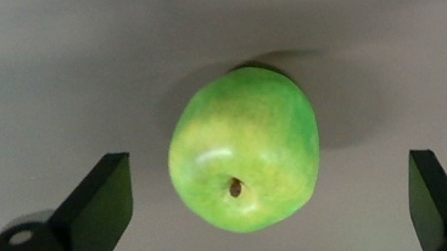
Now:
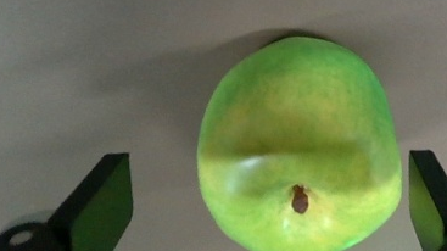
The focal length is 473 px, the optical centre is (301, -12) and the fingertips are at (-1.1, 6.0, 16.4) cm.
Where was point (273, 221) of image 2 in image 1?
[217, 200]
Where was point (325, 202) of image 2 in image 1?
[253, 191]
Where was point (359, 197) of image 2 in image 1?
[272, 189]
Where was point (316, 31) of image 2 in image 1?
[269, 63]
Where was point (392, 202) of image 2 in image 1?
[301, 194]
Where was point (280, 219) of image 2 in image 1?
[222, 200]
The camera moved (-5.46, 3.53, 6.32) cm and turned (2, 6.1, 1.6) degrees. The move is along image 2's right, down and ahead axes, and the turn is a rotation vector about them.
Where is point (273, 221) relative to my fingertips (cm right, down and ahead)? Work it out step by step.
Match in image 1: (217, 200)
Lens distortion: small
Without the rotation = (217, 200) rotated by (-2, -6.1, -1.6) degrees = (168, 229)
Parallax in x = 168 - 273 = -105 px
Pixels from centre = 168 - 301 = -133 px
Depth = (focal length · move right - pixels from centre · move ahead) / parallax = (473 · (-5.46) - (-133) · 6.32) / (-105) = (-2582.58 - (-840.56)) / (-105) = -1742.02 / (-105) = 16.6 cm
Right of the camera = (x - centre x) · depth / focal length = (273 - 301) · 16.6 / 473 = -1.0 cm
Down from the camera = (y - centre y) · depth / focal length = (221 - (-12)) · 16.6 / 473 = 8.2 cm
From the fingertips = (right, down, depth) - fingertips = (-1.0, 8.2, 16.6) - (-1.1, 6.0, 16.4) = (0.1, 2.2, 0.2) cm
If I closed now, would that point be between the fingertips? no
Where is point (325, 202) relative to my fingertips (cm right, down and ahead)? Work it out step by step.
Match in image 1: (253, 191)
Lens distortion: small
Without the rotation = (253, 191) rotated by (-2, -6.1, -1.6) degrees = (206, 216)
Parallax in x = 206 - 325 = -119 px
Pixels from centre = 206 - 301 = -95 px
Depth = (focal length · move right - pixels from centre · move ahead) / parallax = (473 · (-5.46) - (-95) · 6.32) / (-119) = (-2582.58 - (-600.4)) / (-119) = -1982.18 / (-119) = 16.7 cm
Right of the camera = (x - centre x) · depth / focal length = (325 - 301) · 16.7 / 473 = 0.8 cm
Down from the camera = (y - centre y) · depth / focal length = (202 - (-12)) · 16.7 / 473 = 7.6 cm
From the fingertips = (right, down, depth) - fingertips = (0.8, 7.6, 16.7) - (-1.1, 6.0, 16.4) = (1.9, 1.6, 0.3) cm
If I closed now, would that point be between the fingertips? maybe
